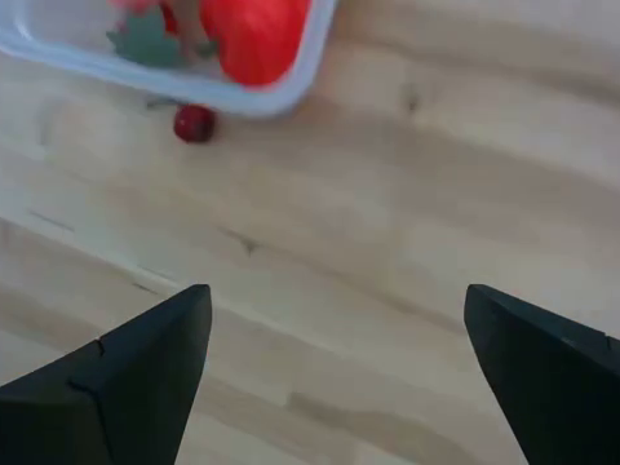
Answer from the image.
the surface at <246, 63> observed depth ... 20.0 cm.
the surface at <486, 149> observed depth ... 21.5 cm.
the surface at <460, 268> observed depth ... 22.3 cm.
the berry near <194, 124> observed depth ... 23.2 cm.
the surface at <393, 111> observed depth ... 22.3 cm.
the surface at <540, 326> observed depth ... 8.1 cm.
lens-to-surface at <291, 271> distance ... 24.3 cm.
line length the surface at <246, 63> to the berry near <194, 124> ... 5.1 cm.
